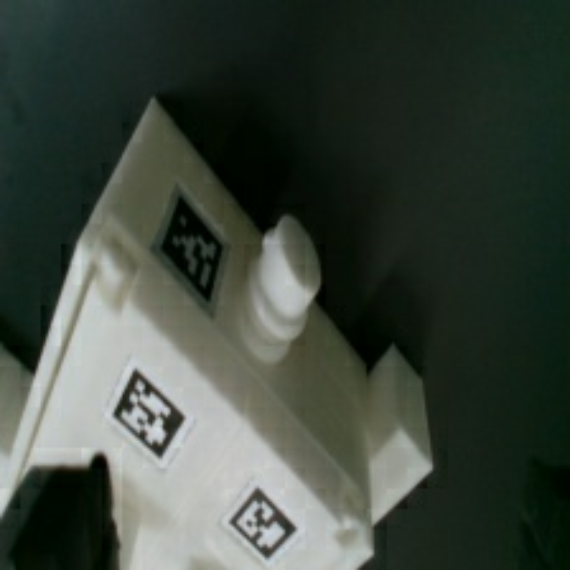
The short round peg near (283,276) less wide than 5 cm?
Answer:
yes
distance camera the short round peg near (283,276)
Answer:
14.0 cm
